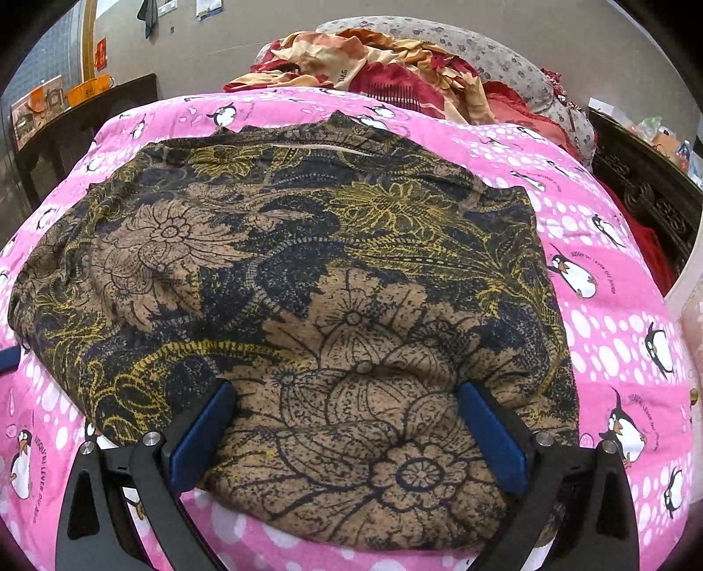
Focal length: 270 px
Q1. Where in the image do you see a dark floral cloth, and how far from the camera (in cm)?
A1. (307, 281), 11.6 cm

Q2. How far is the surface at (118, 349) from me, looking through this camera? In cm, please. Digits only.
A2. 9.5

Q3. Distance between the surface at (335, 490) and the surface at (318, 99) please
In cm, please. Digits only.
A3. 45.8

